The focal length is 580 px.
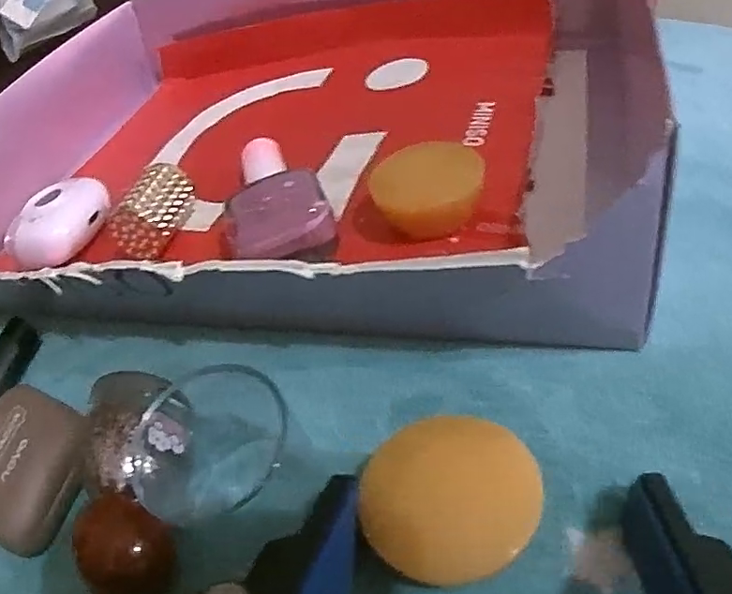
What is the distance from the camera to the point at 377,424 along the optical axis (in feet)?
0.473

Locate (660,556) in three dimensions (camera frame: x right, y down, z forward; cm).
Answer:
(4.9, 4.5, 8.1)

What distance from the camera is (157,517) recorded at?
0.410ft

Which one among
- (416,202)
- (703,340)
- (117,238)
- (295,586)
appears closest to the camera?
(295,586)

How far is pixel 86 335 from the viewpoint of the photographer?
20.0 cm

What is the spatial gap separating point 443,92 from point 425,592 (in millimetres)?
216

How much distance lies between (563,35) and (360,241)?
18.5 centimetres

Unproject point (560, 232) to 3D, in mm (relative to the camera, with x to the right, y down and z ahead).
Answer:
(61, -21, 176)

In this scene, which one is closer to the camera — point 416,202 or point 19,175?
point 416,202

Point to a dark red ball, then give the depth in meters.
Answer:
(122, 549), 0.114 meters

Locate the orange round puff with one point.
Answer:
(452,498)

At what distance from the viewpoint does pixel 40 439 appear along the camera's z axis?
5.80 inches

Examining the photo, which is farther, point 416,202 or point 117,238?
point 117,238

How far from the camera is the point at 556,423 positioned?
0.130 metres

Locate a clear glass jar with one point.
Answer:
(193, 440)

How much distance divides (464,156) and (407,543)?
0.125 metres

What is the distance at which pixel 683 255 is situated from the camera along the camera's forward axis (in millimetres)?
157

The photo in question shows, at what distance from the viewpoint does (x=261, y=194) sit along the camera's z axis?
0.636ft

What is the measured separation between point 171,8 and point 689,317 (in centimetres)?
35.8

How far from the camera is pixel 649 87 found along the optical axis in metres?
0.125
